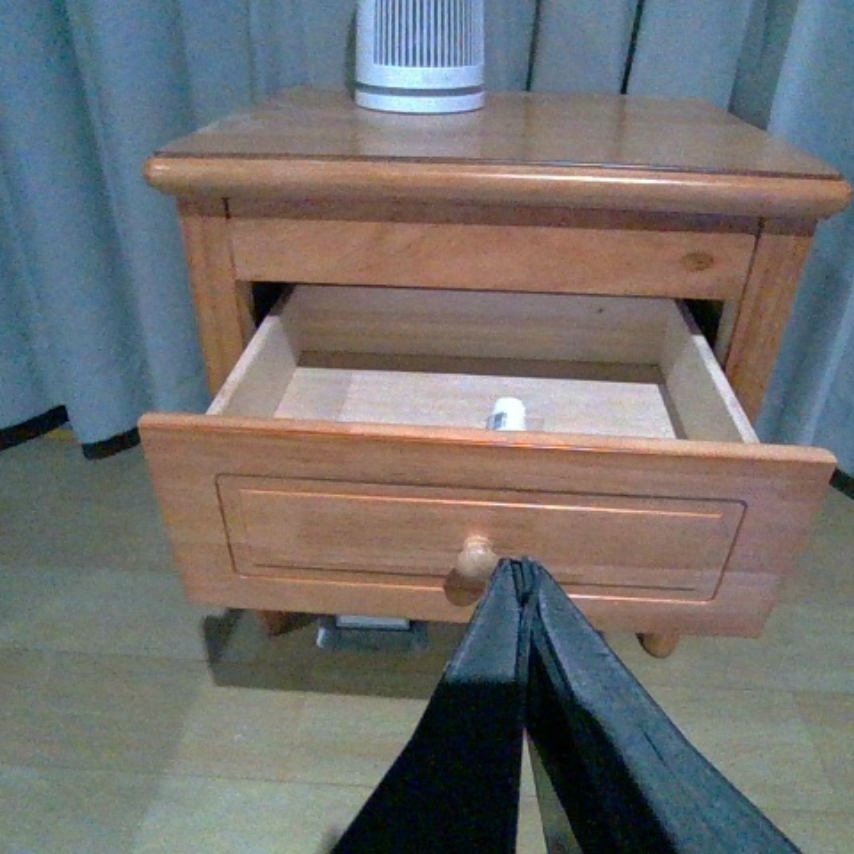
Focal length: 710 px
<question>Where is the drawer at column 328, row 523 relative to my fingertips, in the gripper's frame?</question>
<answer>Left 77 millimetres; down 174 millimetres; forward 246 millimetres</answer>
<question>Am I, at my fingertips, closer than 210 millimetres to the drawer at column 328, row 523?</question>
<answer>No</answer>
